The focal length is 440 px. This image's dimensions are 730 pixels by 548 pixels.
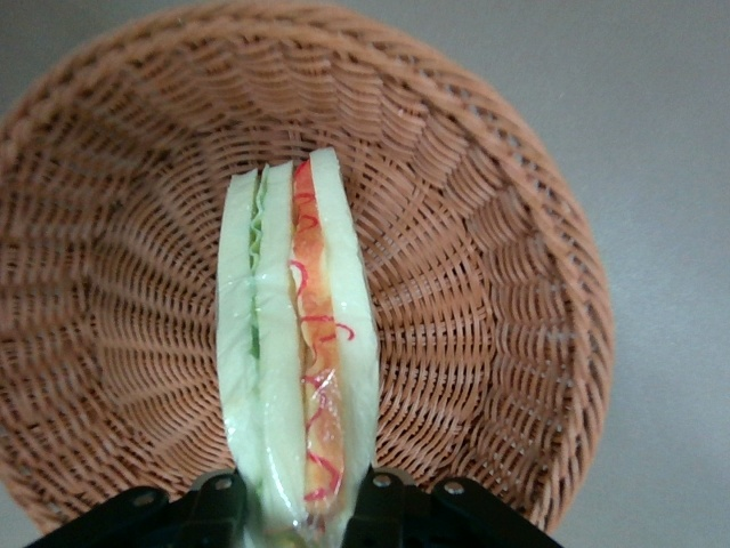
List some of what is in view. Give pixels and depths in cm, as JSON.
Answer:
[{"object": "sandwich", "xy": [298, 344], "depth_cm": 13.6}, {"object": "round reddish-brown basket", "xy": [479, 287], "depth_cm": 21.6}]

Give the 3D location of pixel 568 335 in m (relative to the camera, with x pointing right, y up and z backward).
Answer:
(0.080, -0.022, -0.176)

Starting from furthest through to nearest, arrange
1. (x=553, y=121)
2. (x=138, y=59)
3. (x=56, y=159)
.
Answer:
(x=553, y=121) → (x=56, y=159) → (x=138, y=59)

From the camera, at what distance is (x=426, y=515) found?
108mm

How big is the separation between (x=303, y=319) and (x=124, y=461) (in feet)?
0.59

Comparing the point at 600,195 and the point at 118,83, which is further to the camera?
the point at 600,195

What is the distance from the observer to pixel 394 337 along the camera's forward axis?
0.22 metres

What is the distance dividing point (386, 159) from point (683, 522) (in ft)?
0.84

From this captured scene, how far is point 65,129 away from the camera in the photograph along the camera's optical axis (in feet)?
0.60

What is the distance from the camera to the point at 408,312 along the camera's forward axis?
21.7cm

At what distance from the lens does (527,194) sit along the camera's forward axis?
0.16 meters

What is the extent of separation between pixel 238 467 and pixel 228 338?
3.8 centimetres

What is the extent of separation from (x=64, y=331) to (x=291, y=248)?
16.4 cm

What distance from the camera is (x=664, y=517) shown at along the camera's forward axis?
0.808 feet

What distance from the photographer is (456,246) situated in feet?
0.69

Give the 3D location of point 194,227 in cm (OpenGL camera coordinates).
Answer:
(-8.7, 2.6, -22.0)

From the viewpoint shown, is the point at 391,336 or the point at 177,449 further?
the point at 177,449

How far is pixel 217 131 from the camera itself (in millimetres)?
211
